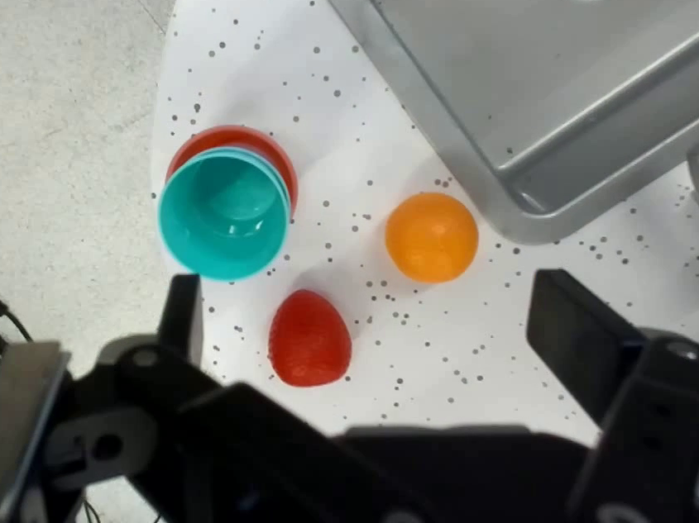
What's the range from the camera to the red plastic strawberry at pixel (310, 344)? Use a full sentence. The range from the camera to the red plastic strawberry at pixel (310, 344) is 0.290 meters.
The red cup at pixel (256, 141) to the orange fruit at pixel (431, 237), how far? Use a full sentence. The red cup at pixel (256, 141) and the orange fruit at pixel (431, 237) sit about 0.088 meters from each other.
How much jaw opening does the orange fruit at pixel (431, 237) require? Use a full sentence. The real width of the orange fruit at pixel (431, 237) is roughly 0.040 meters.
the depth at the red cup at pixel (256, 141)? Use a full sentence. The red cup at pixel (256, 141) sits 0.270 meters from the camera.
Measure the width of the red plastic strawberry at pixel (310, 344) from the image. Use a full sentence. The real-world width of the red plastic strawberry at pixel (310, 344) is close to 0.039 meters.
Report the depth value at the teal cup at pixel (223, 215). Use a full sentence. Relative to the camera, the teal cup at pixel (223, 215) sits at a depth of 0.292 meters.
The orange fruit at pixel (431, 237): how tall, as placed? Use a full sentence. In this pose, the height of the orange fruit at pixel (431, 237) is 0.037 meters.
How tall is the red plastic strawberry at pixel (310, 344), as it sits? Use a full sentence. As it sits, the red plastic strawberry at pixel (310, 344) is 0.037 meters tall.
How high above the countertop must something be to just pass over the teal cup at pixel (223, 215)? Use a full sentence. Measured up from the countertop, the highest point of the teal cup at pixel (223, 215) is at 0.061 meters.
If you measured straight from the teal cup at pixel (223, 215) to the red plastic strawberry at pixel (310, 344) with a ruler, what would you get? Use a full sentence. The distance from the teal cup at pixel (223, 215) to the red plastic strawberry at pixel (310, 344) is 0.075 meters.
